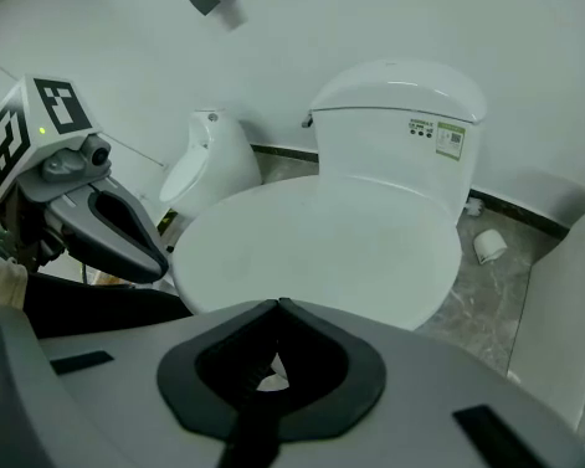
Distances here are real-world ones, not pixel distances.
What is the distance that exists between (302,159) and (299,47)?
2.384ft

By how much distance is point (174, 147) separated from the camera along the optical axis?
1311 millimetres

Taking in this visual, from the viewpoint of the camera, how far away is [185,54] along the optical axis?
0.702m

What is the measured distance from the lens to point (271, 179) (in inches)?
49.33

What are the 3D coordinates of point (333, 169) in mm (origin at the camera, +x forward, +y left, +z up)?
(505, -118, 180)

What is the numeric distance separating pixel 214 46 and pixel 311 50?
0.542 meters

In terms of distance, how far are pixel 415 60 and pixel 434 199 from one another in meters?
0.305

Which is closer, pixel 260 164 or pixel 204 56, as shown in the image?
pixel 204 56

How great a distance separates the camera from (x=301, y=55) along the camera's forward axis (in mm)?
510

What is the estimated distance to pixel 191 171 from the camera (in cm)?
88.7

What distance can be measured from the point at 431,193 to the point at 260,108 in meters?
0.979

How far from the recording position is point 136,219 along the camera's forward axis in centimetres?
14.0

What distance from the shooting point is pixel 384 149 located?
369 mm

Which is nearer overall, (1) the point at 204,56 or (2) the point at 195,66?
(1) the point at 204,56

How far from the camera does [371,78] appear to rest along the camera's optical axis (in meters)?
0.267

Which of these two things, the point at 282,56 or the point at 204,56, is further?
the point at 204,56

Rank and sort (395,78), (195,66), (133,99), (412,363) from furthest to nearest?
(133,99)
(195,66)
(395,78)
(412,363)

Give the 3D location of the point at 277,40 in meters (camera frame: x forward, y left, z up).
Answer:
(0.481, 0.043, 0.713)

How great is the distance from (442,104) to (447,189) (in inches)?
6.96

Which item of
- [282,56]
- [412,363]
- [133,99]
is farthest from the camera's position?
[133,99]

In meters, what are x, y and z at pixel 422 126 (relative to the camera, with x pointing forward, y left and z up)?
(0.275, -0.245, 0.190)

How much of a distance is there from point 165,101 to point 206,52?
2.337 feet

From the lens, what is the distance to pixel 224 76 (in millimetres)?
782
